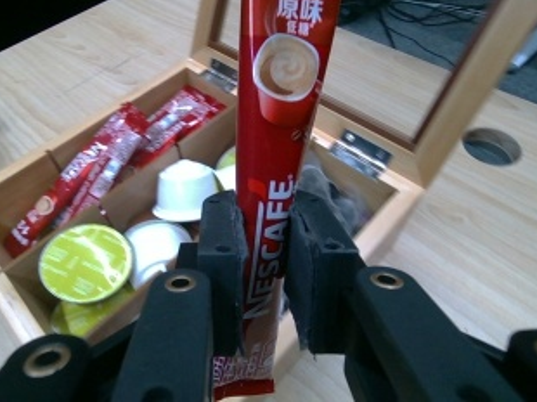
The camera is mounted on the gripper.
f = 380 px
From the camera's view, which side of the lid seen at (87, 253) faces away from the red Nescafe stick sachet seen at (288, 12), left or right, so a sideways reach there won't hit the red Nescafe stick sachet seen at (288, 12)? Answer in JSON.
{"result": "left"}
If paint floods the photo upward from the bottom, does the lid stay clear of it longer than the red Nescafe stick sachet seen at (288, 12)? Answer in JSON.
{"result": "no"}
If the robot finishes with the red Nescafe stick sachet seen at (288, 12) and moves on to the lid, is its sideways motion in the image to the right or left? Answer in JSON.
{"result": "left"}
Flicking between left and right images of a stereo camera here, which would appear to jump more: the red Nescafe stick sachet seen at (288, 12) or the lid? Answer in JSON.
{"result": "the red Nescafe stick sachet"}
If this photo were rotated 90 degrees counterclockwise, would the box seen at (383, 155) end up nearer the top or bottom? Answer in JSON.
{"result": "top"}
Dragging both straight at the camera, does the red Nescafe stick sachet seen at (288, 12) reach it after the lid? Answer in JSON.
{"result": "no"}
